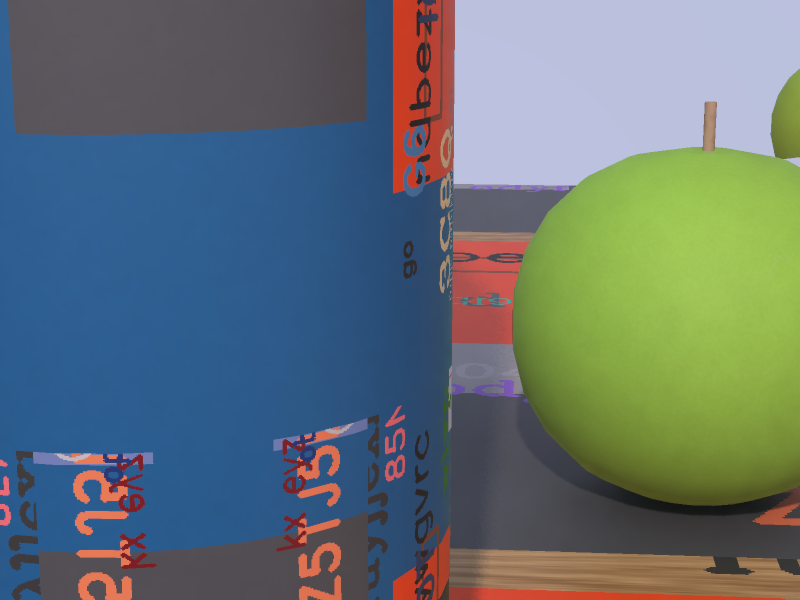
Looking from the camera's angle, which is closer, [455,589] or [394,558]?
[394,558]

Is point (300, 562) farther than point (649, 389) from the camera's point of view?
No

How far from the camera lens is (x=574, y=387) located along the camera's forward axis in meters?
0.314

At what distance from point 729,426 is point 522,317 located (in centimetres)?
5.0

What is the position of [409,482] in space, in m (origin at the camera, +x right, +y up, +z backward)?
(0.001, -0.021, -0.182)

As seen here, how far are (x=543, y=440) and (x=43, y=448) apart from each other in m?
0.229

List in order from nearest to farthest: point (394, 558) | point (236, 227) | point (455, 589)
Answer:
point (236, 227) < point (394, 558) < point (455, 589)

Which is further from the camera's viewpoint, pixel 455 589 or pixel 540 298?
pixel 540 298

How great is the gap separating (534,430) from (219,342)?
233 millimetres

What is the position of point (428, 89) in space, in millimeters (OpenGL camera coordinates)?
(3, 24, -175)

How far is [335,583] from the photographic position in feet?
0.573

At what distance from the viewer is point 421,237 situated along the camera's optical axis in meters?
0.178

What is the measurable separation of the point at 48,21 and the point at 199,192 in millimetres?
22

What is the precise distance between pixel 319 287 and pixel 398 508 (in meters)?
0.031

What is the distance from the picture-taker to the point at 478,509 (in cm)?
33.5

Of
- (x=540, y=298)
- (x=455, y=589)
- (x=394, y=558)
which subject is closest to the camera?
(x=394, y=558)

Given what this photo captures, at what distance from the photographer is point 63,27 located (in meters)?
0.152

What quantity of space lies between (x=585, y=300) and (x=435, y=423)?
5.03 inches

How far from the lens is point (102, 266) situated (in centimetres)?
15.7

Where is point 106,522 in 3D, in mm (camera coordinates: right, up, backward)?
(-31, -23, -164)

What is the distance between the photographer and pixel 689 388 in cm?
30.1

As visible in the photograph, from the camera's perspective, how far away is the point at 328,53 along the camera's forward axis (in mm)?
161

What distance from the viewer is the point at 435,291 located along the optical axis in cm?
18.3
